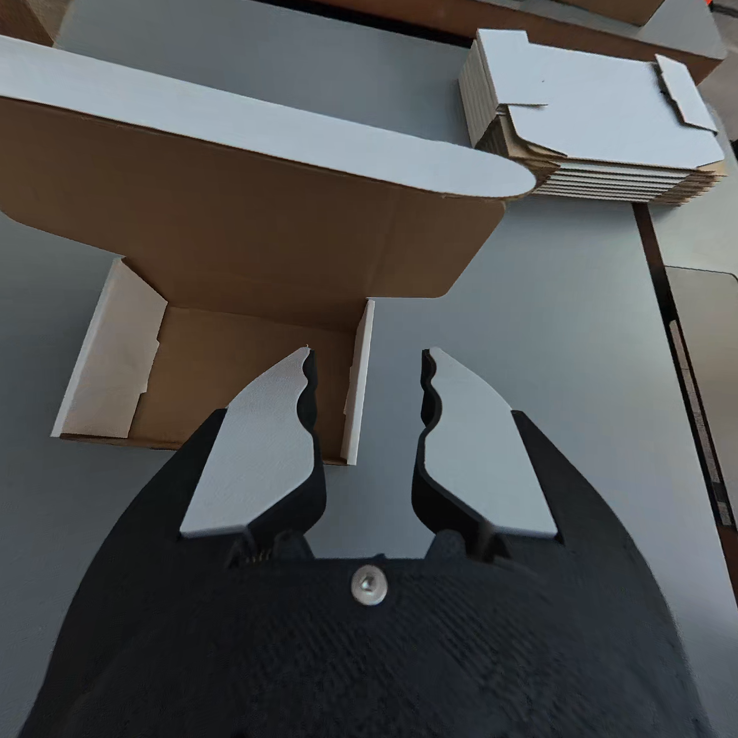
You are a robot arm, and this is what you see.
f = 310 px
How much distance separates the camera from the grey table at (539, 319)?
28.3 cm.
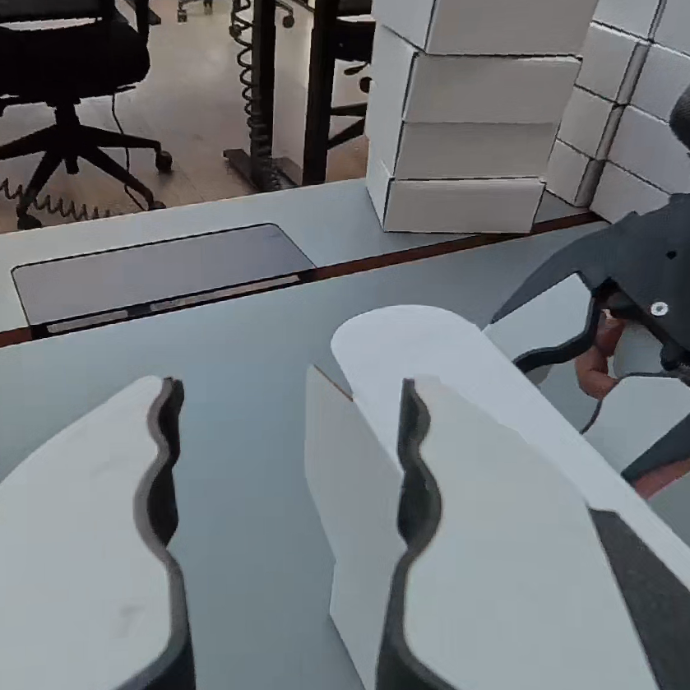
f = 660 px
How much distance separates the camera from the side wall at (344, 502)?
27.3 cm.
